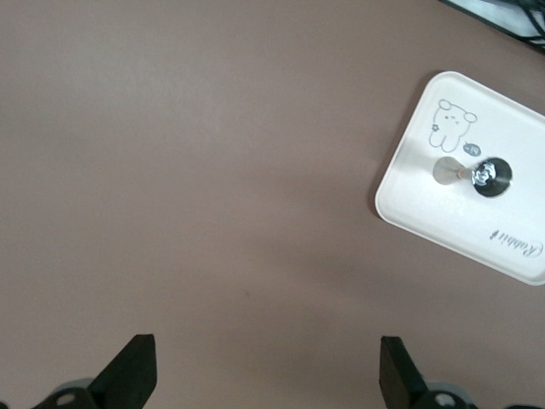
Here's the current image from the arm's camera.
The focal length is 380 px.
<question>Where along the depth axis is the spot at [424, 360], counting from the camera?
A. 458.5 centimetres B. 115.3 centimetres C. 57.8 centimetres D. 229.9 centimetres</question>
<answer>C</answer>
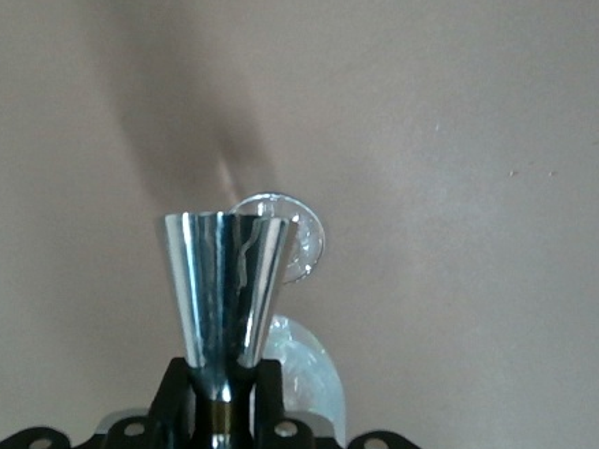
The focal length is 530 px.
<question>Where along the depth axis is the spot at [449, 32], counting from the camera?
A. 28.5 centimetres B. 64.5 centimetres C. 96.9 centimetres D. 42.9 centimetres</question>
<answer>A</answer>
